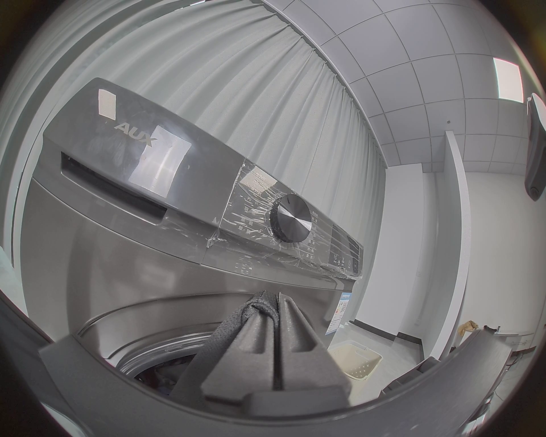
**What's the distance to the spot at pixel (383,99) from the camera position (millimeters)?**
1311

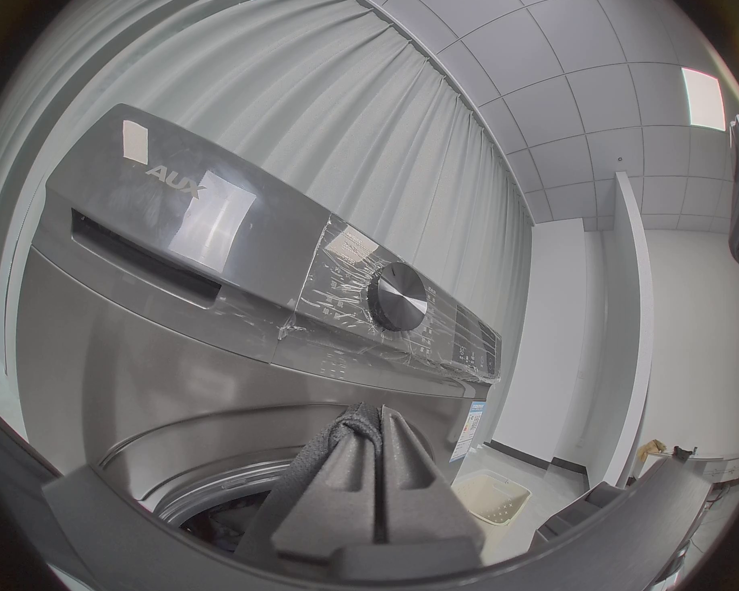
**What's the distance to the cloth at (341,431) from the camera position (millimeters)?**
70

